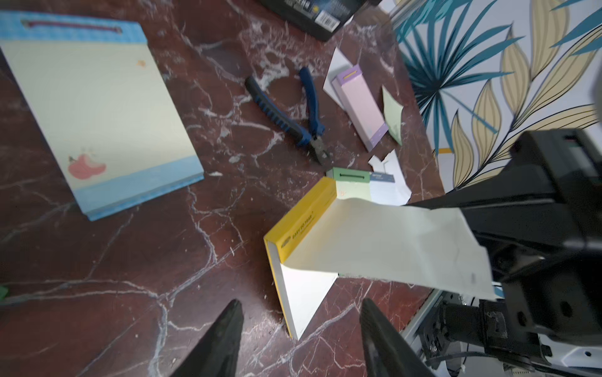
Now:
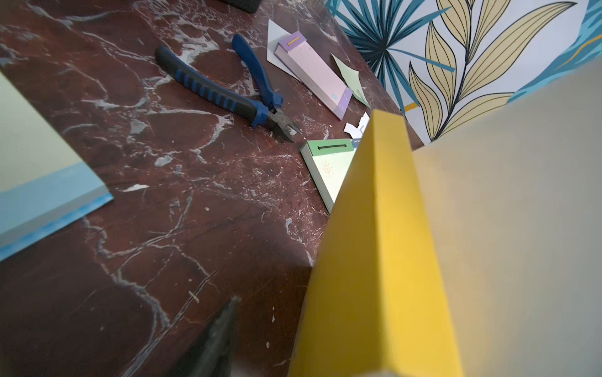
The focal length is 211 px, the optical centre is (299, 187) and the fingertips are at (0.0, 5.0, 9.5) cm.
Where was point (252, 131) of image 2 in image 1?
[295, 148]
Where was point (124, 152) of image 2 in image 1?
[213, 149]
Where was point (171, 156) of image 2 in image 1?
[239, 157]
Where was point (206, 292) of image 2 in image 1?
[239, 251]
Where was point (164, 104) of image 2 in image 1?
[243, 117]
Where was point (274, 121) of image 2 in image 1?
[313, 146]
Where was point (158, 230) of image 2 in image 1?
[222, 204]
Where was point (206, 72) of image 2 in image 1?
[274, 95]
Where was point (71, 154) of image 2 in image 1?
[191, 145]
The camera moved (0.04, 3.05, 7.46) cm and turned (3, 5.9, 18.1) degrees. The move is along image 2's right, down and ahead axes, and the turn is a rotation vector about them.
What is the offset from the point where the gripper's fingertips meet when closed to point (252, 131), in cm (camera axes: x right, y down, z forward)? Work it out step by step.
Same point in image 1: (295, 148)
Lens distortion: small
Corrected for the turn = (295, 148) rotated by (-3, -5.9, -18.1) degrees = (263, 165)
Shift in y = 165 - 131 = 34 px
Pixels from centre = 165 - 187 = -22 px
Depth = (focal length * move down - pixels from centre * move ahead) / shift = (211 * 3.05 - (-22) * 7.46) / 34 = (643.55 - (-164.12)) / 34 = 807.67 / 34 = 23.8 cm
Right of the camera ~ -5.3 cm
Down from the camera ~ -6.0 cm
Offset = (right, down, depth) - fingertips = (-5.3, -6.0, 23.8) - (0.0, 5.0, 9.5) = (-5.3, -11.0, 14.3) cm
Between the fingers? no
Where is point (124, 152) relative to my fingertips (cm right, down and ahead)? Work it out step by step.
Same point in image 1: (213, 149)
Lens distortion: small
Corrected for the turn = (213, 149) rotated by (-3, -5.9, -18.1) degrees = (181, 192)
Shift in x = 181 - 124 = 57 px
Pixels from centre = 181 - 299 = -118 px
Depth = (focal length * move right - pixels from centre * move ahead) / shift = (211 * 0.04 - (-118) * 7.46) / 57 = (8.44 - (-880.28)) / 57 = 888.72 / 57 = 15.6 cm
Right of the camera ~ -13.0 cm
Down from the camera ~ -2.4 cm
Offset = (right, down, depth) - fingertips = (-13.0, -2.4, 15.6) - (0.0, 5.0, 9.5) = (-13.0, -7.4, 6.1) cm
Between the fingers? no
